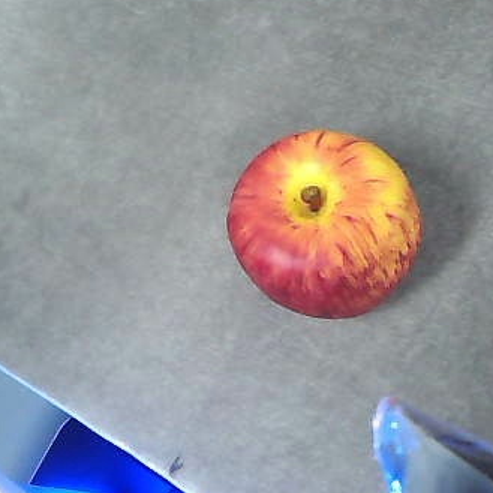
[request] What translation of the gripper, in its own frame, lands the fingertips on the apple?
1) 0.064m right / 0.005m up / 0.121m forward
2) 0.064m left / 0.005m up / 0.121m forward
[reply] 1) 0.064m right / 0.005m up / 0.121m forward
